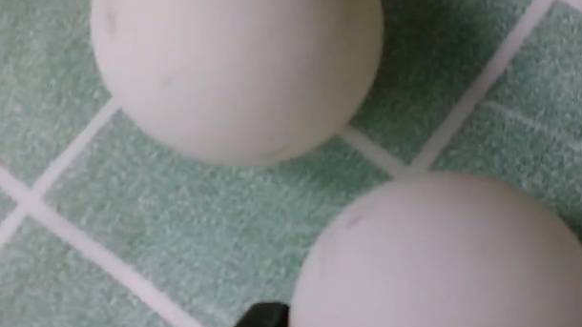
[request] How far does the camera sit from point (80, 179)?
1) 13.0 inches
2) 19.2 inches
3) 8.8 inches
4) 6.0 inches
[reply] 4
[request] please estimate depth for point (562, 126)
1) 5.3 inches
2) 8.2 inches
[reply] 1
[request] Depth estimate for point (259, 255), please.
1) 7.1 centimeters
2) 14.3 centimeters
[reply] 2
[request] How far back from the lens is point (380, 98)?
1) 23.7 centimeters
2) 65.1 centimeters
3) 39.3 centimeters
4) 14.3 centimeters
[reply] 4
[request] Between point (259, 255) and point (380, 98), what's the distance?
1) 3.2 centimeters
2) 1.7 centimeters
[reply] 1
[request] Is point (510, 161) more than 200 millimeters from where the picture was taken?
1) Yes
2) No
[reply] 2
